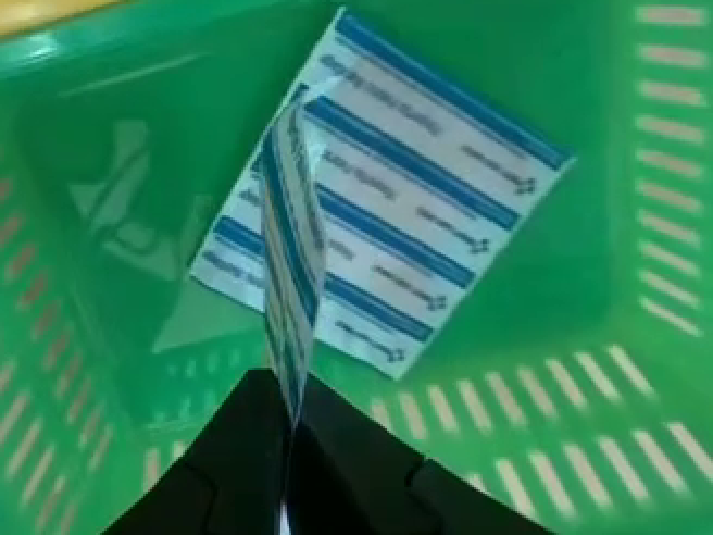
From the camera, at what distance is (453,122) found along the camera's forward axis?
0.492ft

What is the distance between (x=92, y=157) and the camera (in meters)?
0.140

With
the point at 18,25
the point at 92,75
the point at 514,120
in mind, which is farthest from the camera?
the point at 514,120

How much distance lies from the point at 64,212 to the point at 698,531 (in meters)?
0.137

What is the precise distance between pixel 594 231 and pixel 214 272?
0.279 ft

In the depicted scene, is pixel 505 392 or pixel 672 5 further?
pixel 505 392

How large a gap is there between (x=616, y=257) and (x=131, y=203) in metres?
0.109

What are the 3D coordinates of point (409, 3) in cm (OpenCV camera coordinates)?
(1.0, -5.1, 14.1)

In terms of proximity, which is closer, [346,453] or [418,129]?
[346,453]

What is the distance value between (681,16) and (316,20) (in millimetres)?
64

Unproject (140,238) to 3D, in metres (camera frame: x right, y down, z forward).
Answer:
(-0.047, -0.007, 0.150)

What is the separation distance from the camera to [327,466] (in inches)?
3.19

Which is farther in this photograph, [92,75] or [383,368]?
[383,368]

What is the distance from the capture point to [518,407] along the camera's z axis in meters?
0.166

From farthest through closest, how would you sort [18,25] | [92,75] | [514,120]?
[514,120] → [92,75] → [18,25]

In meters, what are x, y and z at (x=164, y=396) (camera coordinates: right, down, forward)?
(-0.047, 0.031, 0.166)

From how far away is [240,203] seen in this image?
0.150m

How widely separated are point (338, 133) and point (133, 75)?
0.140 feet

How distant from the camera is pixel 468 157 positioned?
0.153 m

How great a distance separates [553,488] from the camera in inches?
5.83

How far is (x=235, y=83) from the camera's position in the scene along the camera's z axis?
14.1 cm

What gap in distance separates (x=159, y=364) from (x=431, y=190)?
0.074m

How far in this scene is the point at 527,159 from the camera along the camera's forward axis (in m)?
0.157
